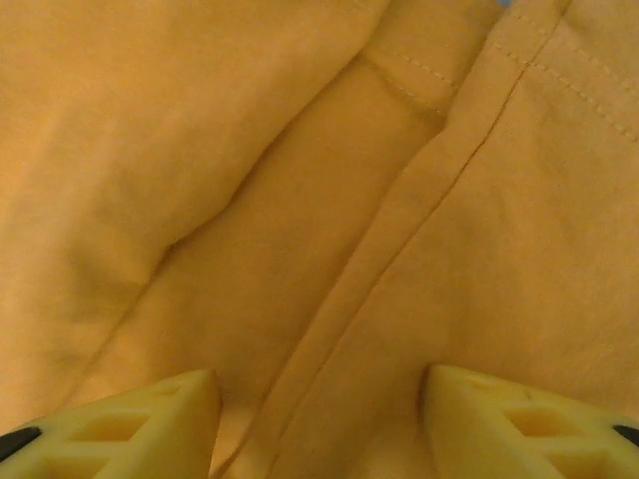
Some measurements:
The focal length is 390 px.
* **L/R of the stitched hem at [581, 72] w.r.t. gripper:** Right
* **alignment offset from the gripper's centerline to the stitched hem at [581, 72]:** Right 0.057 m and up 0.069 m
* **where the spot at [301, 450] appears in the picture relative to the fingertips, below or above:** Below
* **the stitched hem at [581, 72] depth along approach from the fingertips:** 0.024 m
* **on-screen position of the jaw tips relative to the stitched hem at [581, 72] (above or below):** Below
